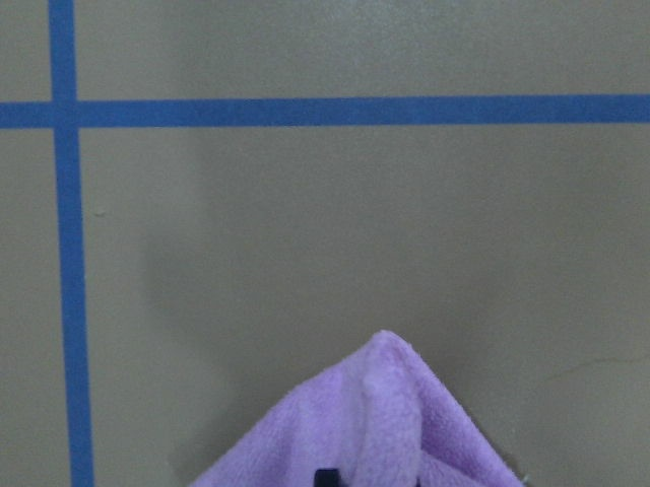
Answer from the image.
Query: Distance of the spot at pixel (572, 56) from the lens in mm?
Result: 166
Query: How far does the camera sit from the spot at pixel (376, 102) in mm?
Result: 172
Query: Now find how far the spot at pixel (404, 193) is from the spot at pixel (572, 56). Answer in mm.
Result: 76
